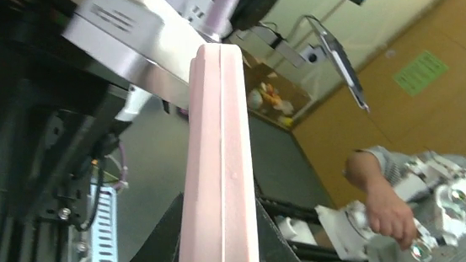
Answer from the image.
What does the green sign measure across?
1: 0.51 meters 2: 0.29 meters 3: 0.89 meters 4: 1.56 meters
2: 0.29 meters
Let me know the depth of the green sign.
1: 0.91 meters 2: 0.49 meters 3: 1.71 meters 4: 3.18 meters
4: 3.18 meters
